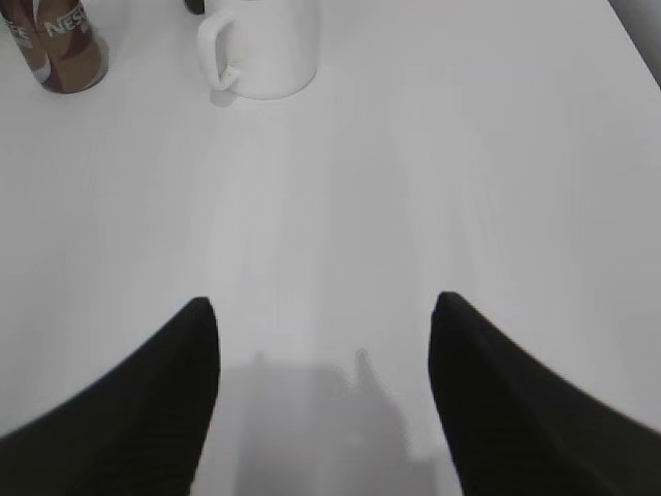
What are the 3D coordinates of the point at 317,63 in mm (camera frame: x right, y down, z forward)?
(-12, -135, 414)

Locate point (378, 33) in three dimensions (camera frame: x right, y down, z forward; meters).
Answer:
(0.041, -0.173, 0.451)

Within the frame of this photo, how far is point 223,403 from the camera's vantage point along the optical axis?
0.266 m

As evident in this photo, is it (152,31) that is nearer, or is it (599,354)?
(599,354)

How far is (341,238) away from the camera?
326 mm

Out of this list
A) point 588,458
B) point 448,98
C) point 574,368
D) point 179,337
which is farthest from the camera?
point 448,98

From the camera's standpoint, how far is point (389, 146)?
374mm

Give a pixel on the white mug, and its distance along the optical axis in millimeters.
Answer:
[263, 47], 362 millimeters

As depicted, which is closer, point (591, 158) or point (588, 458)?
point (588, 458)

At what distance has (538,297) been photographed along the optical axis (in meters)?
0.306

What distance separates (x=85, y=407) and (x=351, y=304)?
230 millimetres

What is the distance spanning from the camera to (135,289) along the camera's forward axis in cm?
30.2

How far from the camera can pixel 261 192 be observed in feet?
1.136

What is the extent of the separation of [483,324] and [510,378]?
0.065ft

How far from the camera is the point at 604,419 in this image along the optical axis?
2.80 inches

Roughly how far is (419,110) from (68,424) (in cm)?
36.2

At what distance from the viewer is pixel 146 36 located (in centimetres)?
45.7

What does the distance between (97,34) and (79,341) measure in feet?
0.991
